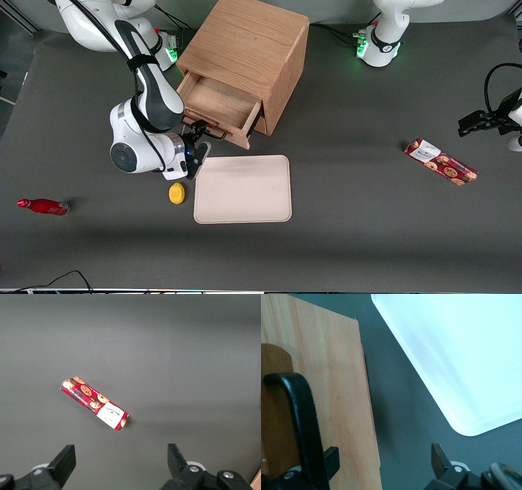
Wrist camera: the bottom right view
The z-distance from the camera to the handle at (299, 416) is 9.4 centimeters.
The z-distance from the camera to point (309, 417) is 9.9 centimeters.
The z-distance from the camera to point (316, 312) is 18.0 centimeters.
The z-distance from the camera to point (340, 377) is 20.0 centimeters.
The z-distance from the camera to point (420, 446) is 36.1 centimeters.
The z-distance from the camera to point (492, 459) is 28.8 centimeters.
